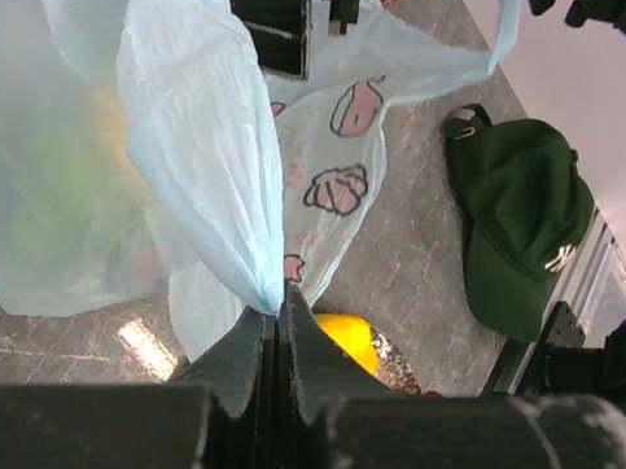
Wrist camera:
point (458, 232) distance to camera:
23 in
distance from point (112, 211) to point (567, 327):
23 in
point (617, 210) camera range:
32 in
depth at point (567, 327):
26 in
